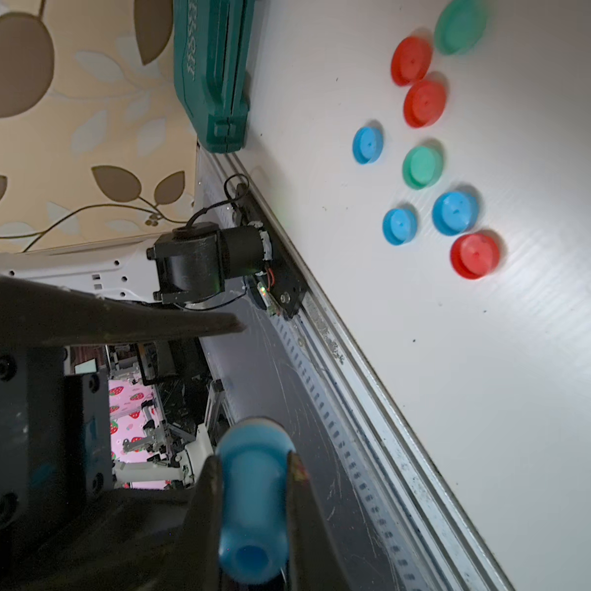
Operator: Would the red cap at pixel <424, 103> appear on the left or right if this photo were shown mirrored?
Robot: Left
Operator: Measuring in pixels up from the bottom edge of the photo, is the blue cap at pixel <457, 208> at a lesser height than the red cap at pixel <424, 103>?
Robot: Yes
